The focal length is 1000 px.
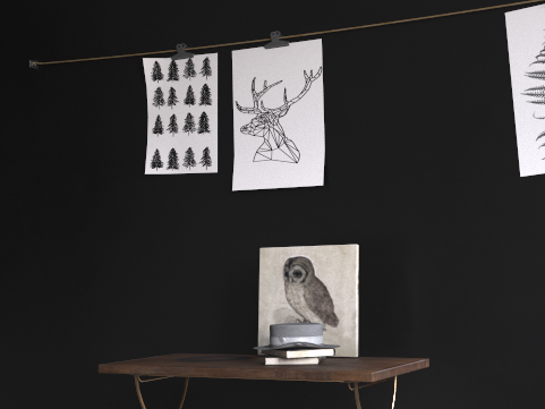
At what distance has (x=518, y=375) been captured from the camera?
391 centimetres

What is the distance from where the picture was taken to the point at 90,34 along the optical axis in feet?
16.4

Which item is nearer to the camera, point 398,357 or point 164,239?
point 398,357

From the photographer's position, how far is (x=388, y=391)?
4164 mm

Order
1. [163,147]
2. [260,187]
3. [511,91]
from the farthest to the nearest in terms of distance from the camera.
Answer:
[163,147]
[260,187]
[511,91]

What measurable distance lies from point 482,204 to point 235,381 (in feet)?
4.51

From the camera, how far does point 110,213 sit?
489cm

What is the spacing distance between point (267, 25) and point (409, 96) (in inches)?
30.3

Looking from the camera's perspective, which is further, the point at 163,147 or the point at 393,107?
the point at 163,147

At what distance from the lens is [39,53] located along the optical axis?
16.9 feet

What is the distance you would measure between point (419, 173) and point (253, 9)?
1.11m

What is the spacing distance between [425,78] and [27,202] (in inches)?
86.5

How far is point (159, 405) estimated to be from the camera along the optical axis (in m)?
4.71

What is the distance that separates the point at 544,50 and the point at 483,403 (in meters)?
1.41

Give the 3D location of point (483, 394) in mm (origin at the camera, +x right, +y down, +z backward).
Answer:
(831, 751, -3970)

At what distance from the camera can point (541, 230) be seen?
3894 mm

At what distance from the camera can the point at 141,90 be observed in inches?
191

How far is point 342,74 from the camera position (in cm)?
433

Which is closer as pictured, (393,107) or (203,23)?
(393,107)

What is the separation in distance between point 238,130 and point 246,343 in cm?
96

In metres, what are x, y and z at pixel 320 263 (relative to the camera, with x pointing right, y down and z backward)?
(0.19, 0.24, -4.02)

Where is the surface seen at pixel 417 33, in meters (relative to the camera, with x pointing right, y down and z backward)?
(0.60, -0.71, -4.18)

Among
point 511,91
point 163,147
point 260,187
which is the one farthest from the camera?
point 163,147
